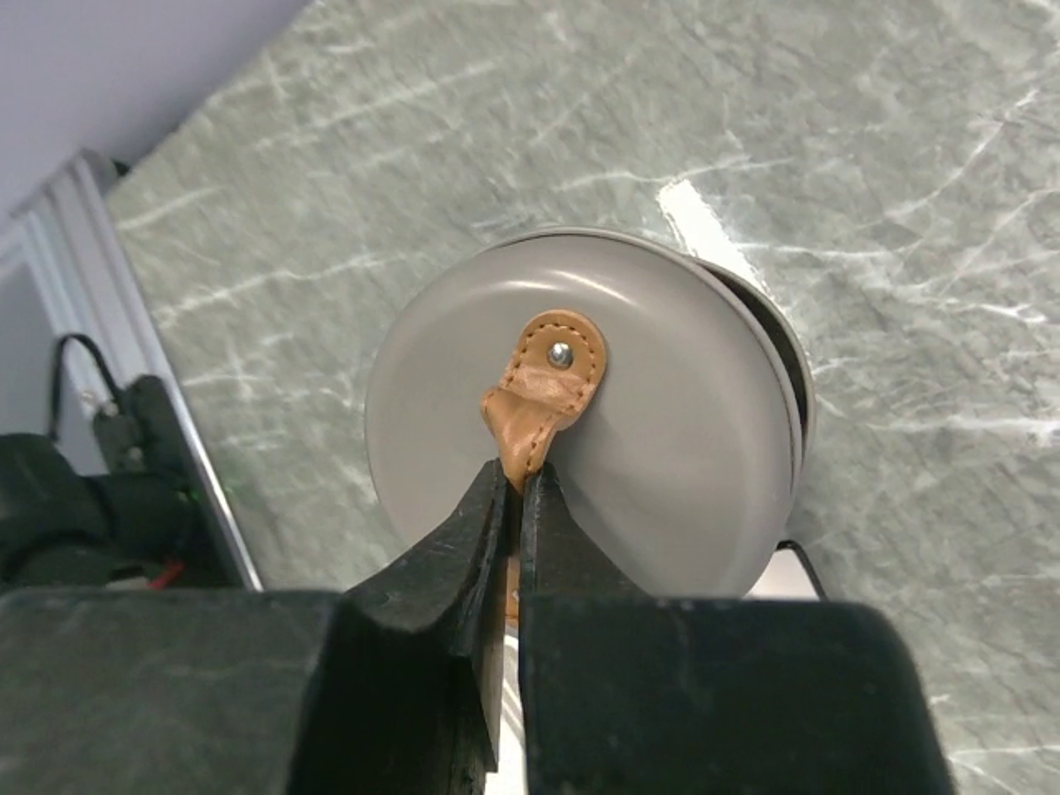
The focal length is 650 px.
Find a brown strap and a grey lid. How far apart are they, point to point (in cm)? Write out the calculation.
Brown strap: at (542, 393), depth: about 13.6 cm
Grey lid: at (679, 464), depth: about 13.8 cm
Difference in the image plane: about 3.3 cm
Depth difference = 13.8 - 13.6 = 0.2 cm
Total distance = sqrt(difference in the image plane^2 + depth difference^2) = sqrt(3.3^2 + 0.2^2) = 3.3 cm
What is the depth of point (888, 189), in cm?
32.7
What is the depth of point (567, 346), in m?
0.136
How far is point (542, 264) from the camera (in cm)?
14.0
